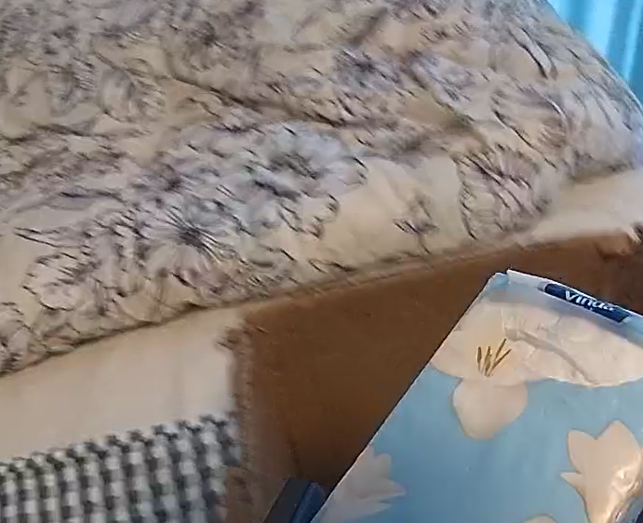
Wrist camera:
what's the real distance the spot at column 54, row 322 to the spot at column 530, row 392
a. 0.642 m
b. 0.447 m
b
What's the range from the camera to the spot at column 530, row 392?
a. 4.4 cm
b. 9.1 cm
b
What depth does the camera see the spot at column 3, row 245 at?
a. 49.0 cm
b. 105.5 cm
a
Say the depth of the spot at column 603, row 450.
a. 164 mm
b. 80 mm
b
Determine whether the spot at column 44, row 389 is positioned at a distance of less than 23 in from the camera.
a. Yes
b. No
a
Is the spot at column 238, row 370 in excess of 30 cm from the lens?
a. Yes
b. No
b
